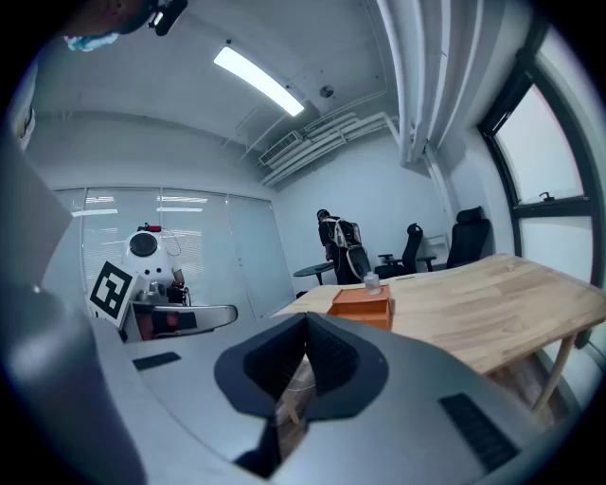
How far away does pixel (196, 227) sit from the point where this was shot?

about 180.2 centimeters

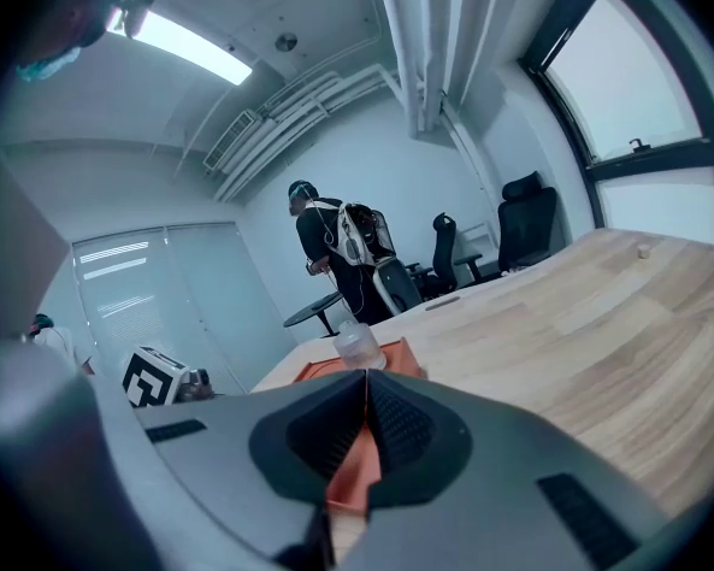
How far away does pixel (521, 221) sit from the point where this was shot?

about 93.8 centimeters

